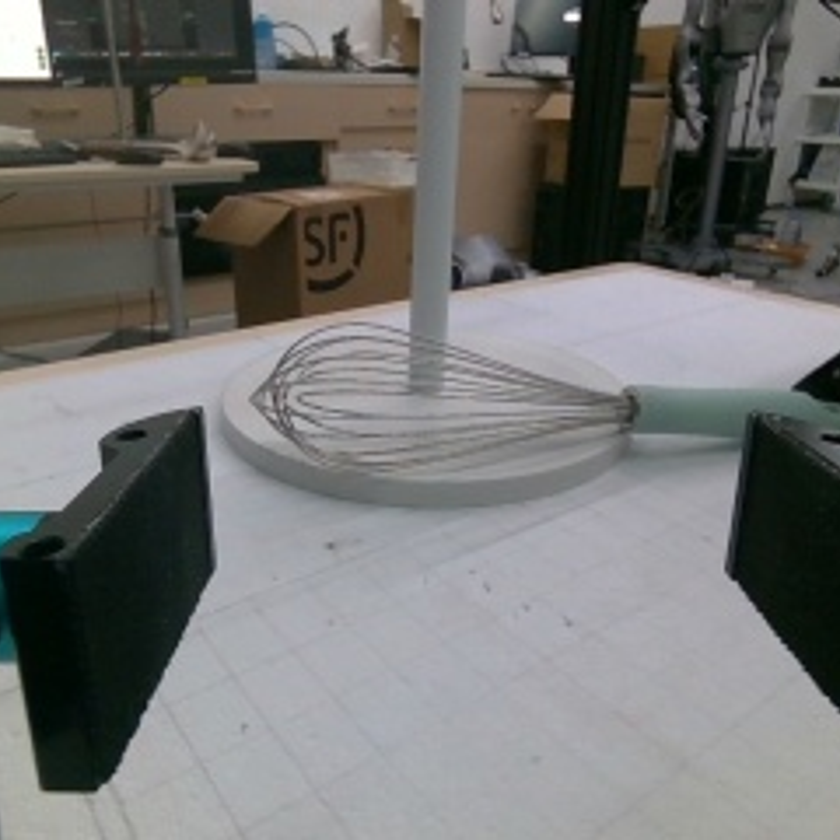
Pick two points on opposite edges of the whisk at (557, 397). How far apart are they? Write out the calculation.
Real span ~ 28.4 cm
Edge pixels: (250, 397), (810, 397)
Apparent span = 810 - 250 = 560 px
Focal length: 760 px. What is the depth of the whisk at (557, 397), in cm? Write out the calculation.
Depth = focal length * real span / apparent span = 760 * 28.4 / 560 = 38.5 cm
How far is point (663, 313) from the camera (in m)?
0.577
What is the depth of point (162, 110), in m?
2.423
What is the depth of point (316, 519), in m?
0.298
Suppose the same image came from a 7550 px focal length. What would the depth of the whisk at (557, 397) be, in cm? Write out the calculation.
Depth = focal length * real span / apparent span = 7550 * 28.4 / 560 = 382.9 cm
